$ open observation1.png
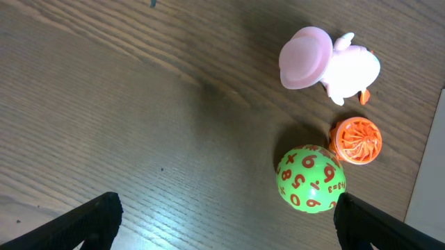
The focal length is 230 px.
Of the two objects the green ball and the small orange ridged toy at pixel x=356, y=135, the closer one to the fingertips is the green ball.
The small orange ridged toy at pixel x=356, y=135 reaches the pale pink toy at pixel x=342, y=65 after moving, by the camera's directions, 19 mm to the left, 74 mm up and 8 mm back.
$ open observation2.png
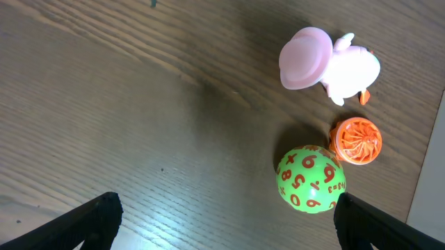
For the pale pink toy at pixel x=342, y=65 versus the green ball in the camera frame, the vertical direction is up.
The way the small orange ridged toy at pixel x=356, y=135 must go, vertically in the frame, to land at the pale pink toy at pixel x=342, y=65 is up.
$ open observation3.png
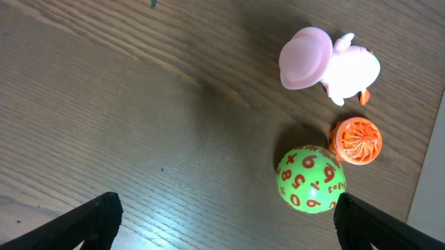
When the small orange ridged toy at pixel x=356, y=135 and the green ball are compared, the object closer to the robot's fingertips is the green ball.
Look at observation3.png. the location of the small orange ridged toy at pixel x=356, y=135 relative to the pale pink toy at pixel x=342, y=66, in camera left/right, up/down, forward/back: 19 mm to the right, 73 mm down and 8 mm forward
